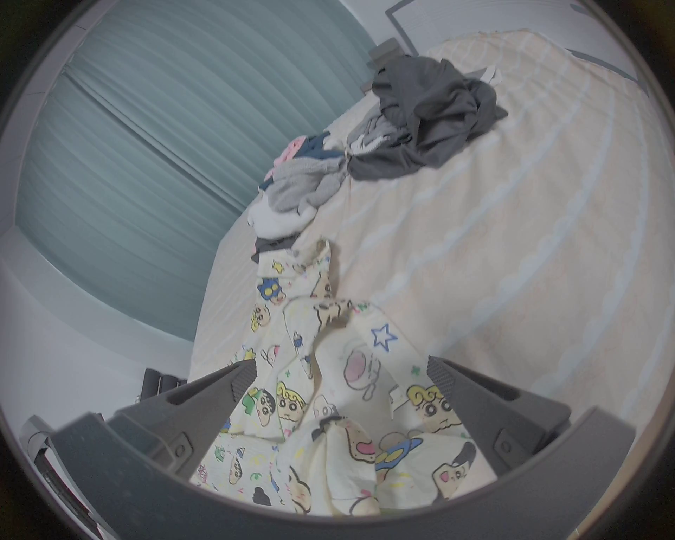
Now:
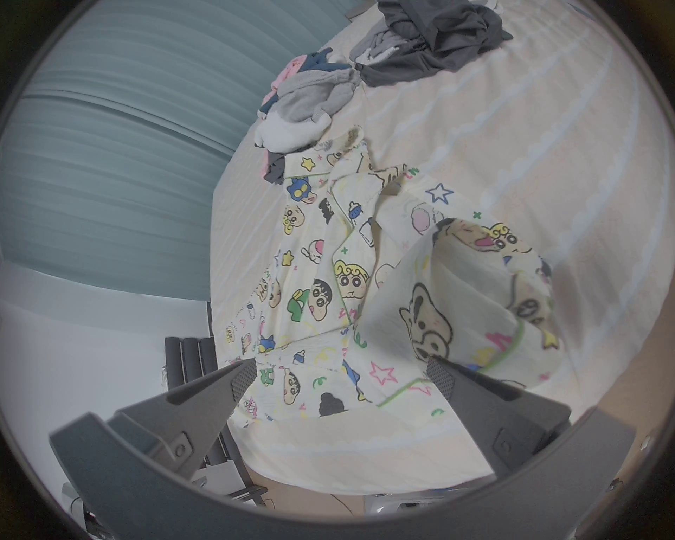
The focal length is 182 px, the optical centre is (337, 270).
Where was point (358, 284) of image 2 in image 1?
[294, 408]
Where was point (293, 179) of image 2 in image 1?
[264, 279]
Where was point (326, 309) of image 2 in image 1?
[269, 418]
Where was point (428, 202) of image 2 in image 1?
[369, 345]
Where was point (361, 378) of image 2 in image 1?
[280, 490]
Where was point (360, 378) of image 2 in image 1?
[280, 490]
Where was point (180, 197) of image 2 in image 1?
[187, 239]
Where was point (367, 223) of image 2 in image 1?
[304, 359]
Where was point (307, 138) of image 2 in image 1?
[290, 230]
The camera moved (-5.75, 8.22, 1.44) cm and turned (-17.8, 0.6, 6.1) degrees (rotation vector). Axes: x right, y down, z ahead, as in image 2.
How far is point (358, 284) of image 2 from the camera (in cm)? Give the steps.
Match in image 1: (294, 408)
Lens distortion: too large to triangulate
Depth ~ 19.1 cm
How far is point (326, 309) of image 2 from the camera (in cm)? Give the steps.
Match in image 1: (269, 418)
Lens distortion: too large to triangulate
Depth ~ 21.4 cm
